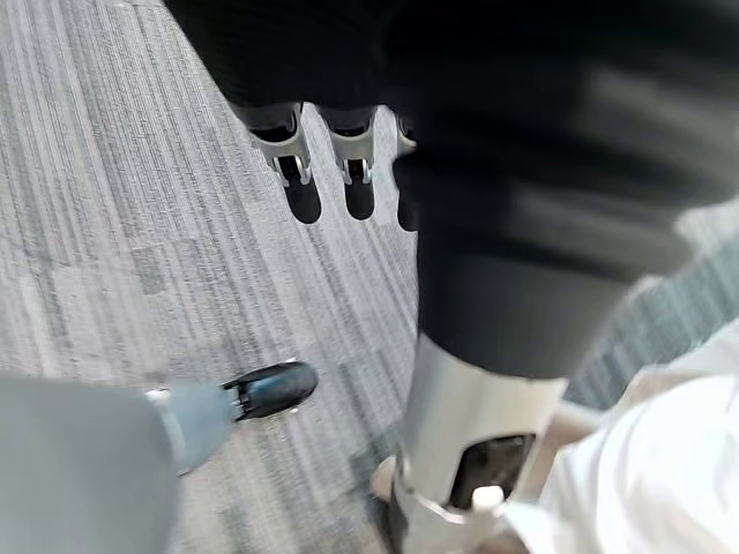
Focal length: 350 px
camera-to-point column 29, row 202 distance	55.0 cm
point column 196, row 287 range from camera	58.8 cm
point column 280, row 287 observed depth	63.5 cm
